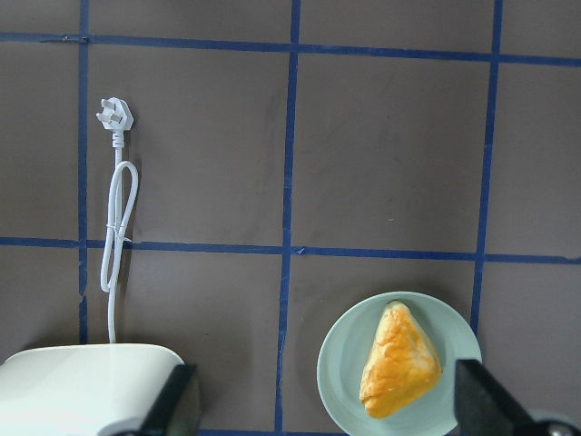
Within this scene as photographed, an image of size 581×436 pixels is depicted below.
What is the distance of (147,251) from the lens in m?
0.507

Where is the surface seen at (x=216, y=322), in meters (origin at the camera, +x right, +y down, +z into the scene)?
(-0.098, 0.133, 0.518)

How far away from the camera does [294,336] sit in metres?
0.520

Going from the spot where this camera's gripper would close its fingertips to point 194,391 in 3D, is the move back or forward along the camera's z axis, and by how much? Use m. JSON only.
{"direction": "back", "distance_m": 0.021}

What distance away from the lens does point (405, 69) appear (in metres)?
0.486

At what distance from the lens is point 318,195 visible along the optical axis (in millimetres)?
501

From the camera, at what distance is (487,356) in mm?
526

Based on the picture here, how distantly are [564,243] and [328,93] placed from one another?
341mm

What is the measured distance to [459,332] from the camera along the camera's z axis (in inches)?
19.81

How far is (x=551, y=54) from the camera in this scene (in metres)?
0.487

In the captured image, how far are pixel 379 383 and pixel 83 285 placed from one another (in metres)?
0.372

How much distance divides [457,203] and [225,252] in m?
0.286

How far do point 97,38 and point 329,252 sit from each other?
0.365 meters

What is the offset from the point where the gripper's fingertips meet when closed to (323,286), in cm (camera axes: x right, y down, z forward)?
(2.3, 2.7, 35.4)

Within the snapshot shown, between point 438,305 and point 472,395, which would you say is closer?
point 472,395

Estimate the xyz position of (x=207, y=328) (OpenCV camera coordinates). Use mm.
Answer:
(-109, 139, 518)

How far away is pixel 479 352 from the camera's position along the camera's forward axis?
500mm

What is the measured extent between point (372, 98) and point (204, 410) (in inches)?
17.13

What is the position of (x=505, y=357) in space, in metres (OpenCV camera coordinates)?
(0.263, 0.179, 0.526)

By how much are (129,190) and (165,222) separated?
56mm

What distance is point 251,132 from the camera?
0.492 metres

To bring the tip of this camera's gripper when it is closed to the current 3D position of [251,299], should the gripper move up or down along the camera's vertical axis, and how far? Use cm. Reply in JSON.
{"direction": "down", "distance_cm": 4.3}

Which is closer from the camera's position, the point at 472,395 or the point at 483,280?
the point at 472,395

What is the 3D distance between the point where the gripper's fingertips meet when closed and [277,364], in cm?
38.7
